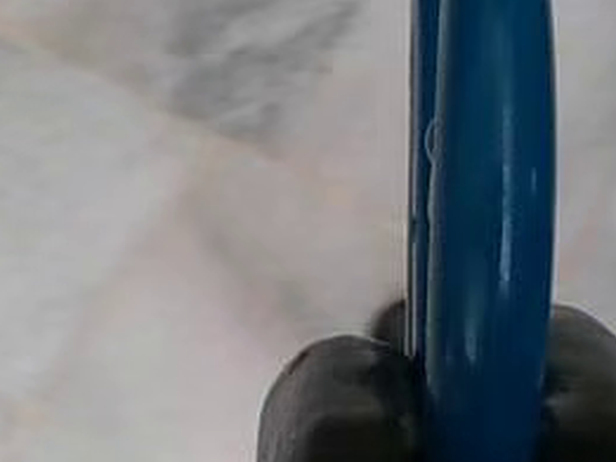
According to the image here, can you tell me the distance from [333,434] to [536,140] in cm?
2.5

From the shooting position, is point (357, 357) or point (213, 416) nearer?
point (357, 357)

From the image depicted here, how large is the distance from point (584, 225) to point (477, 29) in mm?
571

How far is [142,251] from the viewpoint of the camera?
0.64m

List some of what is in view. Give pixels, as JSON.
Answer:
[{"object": "blue hanger", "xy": [485, 109]}]

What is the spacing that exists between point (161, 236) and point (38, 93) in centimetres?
12.1

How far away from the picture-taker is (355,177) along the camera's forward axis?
62.6 centimetres

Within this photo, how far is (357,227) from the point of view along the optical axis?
0.63 metres

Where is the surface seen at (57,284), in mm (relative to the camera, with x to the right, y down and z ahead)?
(-164, 36, 644)

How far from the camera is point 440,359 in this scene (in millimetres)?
68

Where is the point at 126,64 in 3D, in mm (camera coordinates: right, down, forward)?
(-115, -105, 637)

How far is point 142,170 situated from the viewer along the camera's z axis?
637 millimetres

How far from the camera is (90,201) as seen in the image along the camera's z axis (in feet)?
2.10

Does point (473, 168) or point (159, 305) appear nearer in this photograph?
point (473, 168)

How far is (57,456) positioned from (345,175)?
0.27 m

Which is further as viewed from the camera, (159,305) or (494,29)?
(159,305)

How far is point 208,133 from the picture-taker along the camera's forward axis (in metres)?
0.63

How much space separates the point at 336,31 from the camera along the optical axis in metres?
0.62
